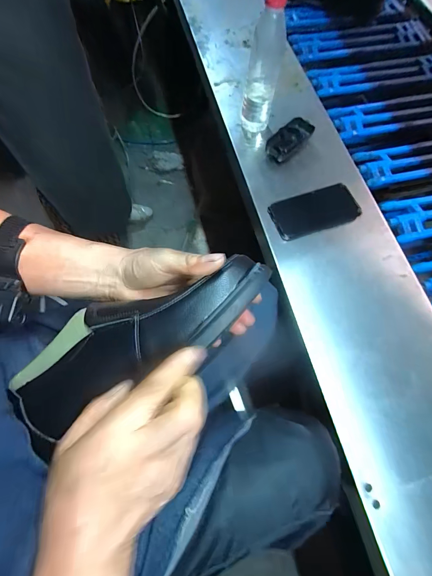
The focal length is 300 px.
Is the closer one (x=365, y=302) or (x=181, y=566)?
(x=181, y=566)

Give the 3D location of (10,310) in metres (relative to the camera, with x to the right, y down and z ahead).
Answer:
(-0.191, 0.021, 0.277)

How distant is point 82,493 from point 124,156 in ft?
5.752

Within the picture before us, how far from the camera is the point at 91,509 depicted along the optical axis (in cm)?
18.7

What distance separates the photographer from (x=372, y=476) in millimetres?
407

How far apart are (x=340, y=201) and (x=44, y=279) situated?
52.5cm

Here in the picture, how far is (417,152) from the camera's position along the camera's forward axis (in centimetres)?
71.4

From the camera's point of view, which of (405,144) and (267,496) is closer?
(267,496)

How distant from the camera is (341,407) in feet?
1.439

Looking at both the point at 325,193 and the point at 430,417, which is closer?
the point at 430,417

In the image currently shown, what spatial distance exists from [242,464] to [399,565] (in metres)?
0.237

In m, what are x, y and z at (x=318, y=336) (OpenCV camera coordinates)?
(0.163, 0.077, 0.475)

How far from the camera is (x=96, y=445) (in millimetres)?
199

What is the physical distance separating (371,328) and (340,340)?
0.201 feet

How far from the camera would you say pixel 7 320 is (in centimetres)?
27.5

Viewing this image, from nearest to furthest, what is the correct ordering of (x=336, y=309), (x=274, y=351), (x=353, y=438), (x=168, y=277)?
(x=168, y=277) < (x=353, y=438) < (x=336, y=309) < (x=274, y=351)

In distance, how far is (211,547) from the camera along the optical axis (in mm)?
334

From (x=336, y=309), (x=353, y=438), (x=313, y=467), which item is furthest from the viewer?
(x=336, y=309)

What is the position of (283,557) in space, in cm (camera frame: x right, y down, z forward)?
(23.7, 94.9, 104.7)

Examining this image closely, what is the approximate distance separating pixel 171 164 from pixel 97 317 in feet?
5.081

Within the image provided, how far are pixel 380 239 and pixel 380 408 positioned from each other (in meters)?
0.300

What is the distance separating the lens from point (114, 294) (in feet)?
1.014

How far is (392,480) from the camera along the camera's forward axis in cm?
40.7
